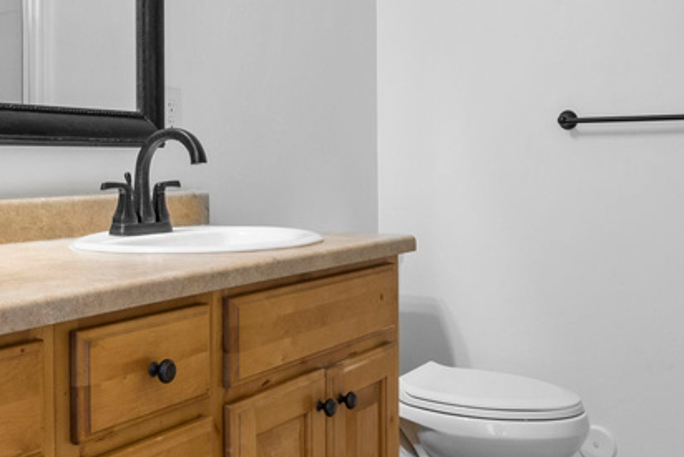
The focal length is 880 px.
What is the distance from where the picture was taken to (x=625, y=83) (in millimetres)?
2401

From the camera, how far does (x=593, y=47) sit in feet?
7.97

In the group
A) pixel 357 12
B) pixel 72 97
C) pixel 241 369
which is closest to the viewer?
pixel 241 369

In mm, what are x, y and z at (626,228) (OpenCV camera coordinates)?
(738, -5, 2428)

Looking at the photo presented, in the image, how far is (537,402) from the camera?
6.75ft

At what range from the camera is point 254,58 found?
2137 millimetres

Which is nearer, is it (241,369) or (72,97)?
(241,369)

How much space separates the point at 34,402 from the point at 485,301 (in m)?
1.86

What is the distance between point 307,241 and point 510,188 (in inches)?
47.1

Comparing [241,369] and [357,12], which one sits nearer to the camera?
[241,369]

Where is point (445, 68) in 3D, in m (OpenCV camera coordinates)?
(0.30, -0.47, 2.62)

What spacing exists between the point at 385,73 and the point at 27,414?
1994 mm

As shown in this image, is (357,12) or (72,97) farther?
(357,12)

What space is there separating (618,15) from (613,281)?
0.70m

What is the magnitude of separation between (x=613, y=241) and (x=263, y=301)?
1.43 metres

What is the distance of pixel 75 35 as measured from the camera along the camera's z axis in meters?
1.63

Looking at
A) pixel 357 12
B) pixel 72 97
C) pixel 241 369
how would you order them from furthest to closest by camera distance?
pixel 357 12 → pixel 72 97 → pixel 241 369

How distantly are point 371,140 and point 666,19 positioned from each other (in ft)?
2.82

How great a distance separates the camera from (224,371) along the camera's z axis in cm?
123

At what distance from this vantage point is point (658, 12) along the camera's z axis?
7.70 ft

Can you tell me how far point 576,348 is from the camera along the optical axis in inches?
98.6

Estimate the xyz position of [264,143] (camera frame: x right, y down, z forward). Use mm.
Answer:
(-197, -212, 2176)

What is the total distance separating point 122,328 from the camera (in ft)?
3.34
